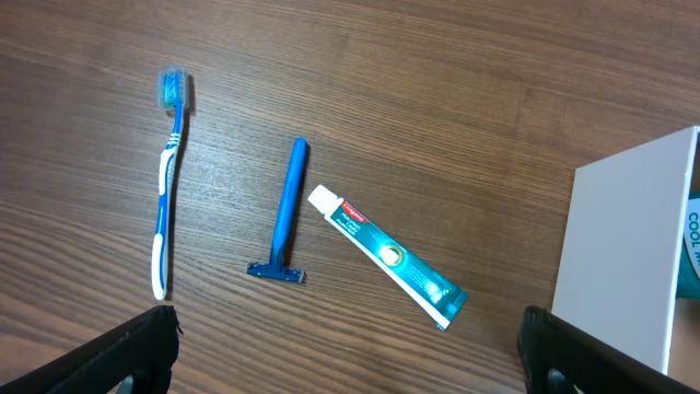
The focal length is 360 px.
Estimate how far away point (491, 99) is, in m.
0.307
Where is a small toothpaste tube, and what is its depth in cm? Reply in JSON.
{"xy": [433, 291], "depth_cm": 26.8}
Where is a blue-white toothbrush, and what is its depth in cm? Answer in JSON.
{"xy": [171, 94], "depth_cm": 29.1}
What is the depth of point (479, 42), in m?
0.317
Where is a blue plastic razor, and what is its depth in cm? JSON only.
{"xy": [273, 269], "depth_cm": 26.7}
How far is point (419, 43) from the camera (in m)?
0.315
